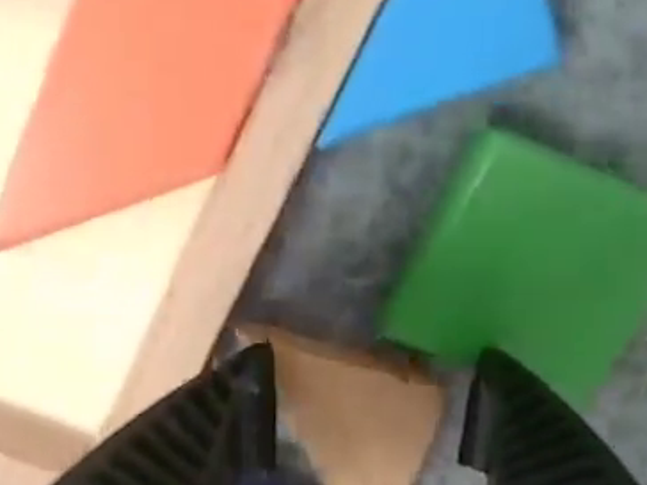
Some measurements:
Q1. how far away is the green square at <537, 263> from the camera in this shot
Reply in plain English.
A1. From where the picture was taken, the green square at <537, 263> is about 0.115 m away.

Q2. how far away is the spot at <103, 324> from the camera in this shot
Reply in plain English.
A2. From where the picture was taken, the spot at <103, 324> is about 0.122 m away.

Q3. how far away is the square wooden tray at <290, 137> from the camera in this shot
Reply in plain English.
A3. From where the picture was taken, the square wooden tray at <290, 137> is about 0.107 m away.

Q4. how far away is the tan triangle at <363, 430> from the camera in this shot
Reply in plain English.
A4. From where the picture was taken, the tan triangle at <363, 430> is about 0.124 m away.

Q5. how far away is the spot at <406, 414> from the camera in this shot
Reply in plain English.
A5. From where the picture was taken, the spot at <406, 414> is about 0.122 m away.

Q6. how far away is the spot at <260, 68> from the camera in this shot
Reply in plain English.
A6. From where the picture was taken, the spot at <260, 68> is about 0.104 m away.

